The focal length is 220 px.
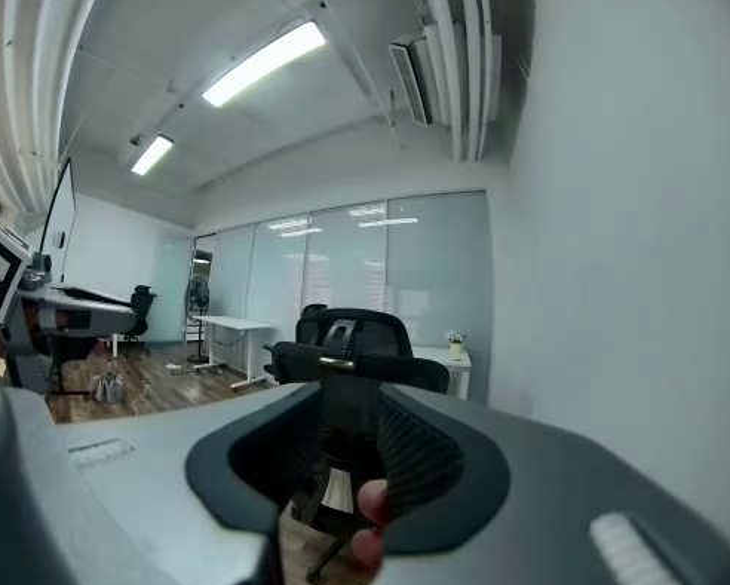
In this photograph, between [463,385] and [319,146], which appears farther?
[319,146]

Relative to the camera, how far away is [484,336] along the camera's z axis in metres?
1.98

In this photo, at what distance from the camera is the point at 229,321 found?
2.76 m

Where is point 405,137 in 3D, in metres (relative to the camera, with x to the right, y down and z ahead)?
(0.516, -1.860, 2.355)

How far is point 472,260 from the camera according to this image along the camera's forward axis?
6.757 ft

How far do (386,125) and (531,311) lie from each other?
8.742 ft

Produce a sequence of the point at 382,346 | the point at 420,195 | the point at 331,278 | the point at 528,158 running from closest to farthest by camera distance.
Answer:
the point at 382,346, the point at 528,158, the point at 420,195, the point at 331,278

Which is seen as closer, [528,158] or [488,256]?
[528,158]

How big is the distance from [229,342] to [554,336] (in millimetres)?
3811

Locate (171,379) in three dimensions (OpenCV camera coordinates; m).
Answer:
(-2.441, 1.155, 2.224)

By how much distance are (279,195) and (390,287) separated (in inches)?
86.49

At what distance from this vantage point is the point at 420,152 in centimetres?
228.2

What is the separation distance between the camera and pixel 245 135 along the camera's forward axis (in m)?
2.48

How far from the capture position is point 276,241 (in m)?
3.02

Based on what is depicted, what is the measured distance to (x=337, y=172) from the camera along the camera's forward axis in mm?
2685

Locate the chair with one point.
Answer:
[361, 340]

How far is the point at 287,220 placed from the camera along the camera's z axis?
2.97m

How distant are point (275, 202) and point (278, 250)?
0.77 meters
